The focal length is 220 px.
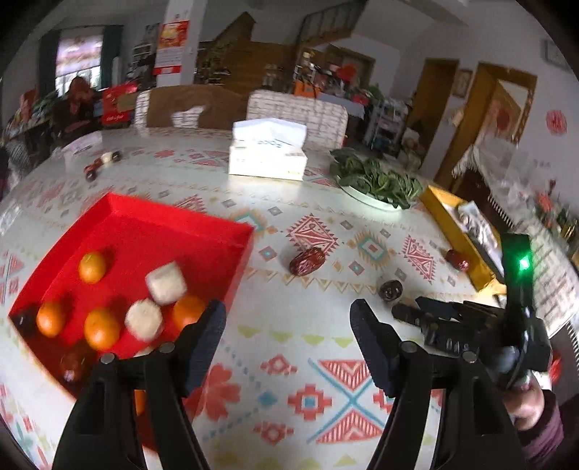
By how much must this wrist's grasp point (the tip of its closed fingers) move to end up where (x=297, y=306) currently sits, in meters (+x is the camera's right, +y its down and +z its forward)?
(0.009, 0.028, 0.086)

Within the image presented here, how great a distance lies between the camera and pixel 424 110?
258.3cm

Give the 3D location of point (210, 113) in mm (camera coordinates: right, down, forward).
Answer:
(-304, -504, 715)

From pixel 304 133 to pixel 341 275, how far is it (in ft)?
0.888

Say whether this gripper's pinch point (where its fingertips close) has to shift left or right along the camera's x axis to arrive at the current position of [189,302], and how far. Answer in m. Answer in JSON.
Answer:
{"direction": "left", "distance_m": 0.081}

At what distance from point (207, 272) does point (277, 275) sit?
7.5cm

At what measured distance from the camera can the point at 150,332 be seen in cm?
14.3

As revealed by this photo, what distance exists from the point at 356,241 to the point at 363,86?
15.592 feet

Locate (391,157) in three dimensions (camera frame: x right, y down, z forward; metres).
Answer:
(1.671, -1.412, 3.178)

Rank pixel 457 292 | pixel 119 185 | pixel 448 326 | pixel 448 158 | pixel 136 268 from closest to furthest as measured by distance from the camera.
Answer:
1. pixel 448 326
2. pixel 136 268
3. pixel 457 292
4. pixel 119 185
5. pixel 448 158

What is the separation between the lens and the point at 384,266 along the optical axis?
0.930 ft

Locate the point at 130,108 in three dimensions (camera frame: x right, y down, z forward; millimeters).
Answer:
(-1773, -1509, 1661)

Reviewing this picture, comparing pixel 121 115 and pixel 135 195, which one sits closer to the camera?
pixel 135 195

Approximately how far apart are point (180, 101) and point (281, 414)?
97.0cm

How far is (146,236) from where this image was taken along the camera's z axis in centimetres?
23.6

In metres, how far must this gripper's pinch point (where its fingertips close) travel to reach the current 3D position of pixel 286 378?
0.083

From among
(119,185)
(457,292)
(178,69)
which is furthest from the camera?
(178,69)

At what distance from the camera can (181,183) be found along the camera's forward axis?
33.9 centimetres

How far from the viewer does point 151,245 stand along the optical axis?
0.229 metres

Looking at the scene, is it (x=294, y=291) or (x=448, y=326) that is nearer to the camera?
(x=448, y=326)

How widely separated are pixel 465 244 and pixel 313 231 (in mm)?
302

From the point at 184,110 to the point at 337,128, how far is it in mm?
622

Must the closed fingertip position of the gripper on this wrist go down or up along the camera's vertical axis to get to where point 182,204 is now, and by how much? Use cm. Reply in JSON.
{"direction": "up", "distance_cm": 9.3}

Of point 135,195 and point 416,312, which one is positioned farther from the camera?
point 135,195

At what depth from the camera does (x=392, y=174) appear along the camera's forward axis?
402mm

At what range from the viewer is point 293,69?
2.176 m

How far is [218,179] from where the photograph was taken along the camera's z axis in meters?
0.364
